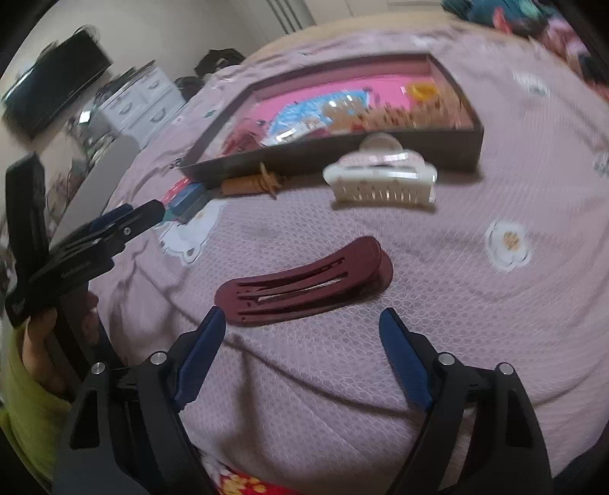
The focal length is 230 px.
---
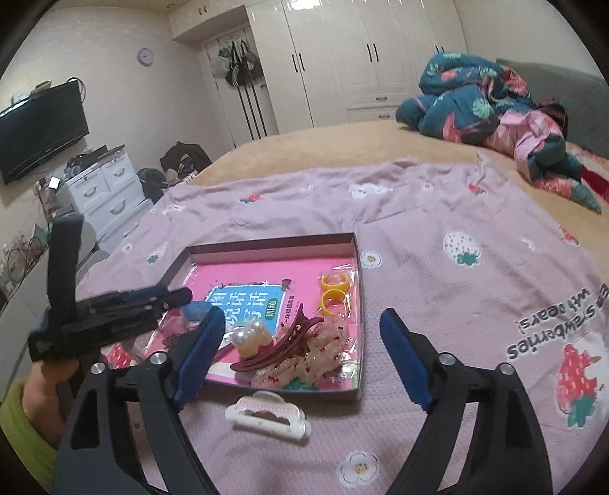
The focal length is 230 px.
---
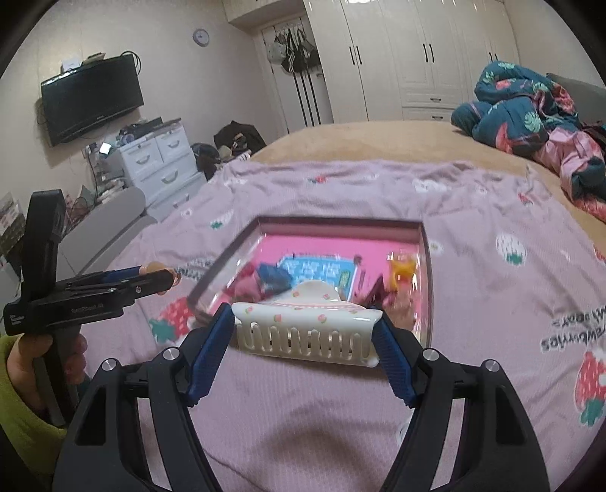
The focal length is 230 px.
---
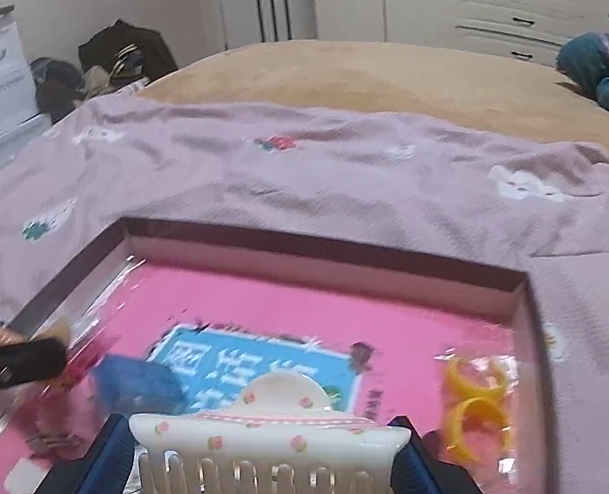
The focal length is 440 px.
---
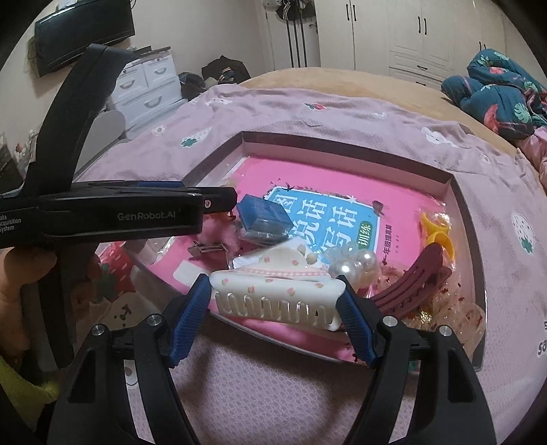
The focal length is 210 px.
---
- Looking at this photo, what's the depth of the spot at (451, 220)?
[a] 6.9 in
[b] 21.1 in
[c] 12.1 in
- a
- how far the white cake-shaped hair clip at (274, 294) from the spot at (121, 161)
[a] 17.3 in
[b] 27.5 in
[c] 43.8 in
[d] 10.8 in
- a
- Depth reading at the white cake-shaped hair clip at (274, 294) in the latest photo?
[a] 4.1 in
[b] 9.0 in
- a
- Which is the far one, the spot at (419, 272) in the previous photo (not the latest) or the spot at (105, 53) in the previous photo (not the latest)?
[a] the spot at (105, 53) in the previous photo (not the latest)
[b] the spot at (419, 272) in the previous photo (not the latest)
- a
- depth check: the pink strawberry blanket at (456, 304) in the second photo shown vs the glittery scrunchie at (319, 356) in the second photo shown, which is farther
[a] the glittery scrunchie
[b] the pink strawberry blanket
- b
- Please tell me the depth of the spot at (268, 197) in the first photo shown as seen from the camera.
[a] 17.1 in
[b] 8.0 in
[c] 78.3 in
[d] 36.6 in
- b
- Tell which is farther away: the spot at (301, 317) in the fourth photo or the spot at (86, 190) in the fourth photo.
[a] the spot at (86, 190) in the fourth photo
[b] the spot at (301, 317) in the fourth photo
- a
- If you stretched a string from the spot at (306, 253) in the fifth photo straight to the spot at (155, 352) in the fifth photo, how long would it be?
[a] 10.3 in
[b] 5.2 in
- b
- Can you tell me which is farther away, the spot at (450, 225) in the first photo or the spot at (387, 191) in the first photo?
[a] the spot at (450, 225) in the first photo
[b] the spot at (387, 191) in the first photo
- b
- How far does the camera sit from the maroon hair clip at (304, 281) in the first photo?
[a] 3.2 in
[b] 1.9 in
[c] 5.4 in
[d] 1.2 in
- c
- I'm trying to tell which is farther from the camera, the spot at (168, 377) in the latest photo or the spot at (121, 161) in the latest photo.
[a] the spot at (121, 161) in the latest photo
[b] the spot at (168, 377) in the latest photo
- a
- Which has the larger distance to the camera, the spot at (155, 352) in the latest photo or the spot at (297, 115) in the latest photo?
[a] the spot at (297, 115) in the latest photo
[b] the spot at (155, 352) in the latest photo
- a
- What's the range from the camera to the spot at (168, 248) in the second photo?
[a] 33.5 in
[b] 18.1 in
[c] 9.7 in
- b
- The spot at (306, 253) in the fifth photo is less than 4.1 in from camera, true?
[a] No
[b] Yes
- a
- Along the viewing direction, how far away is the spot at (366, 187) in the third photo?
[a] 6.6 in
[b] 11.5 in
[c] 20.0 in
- c
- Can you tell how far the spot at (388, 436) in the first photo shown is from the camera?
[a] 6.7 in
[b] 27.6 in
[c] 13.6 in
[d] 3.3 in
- d
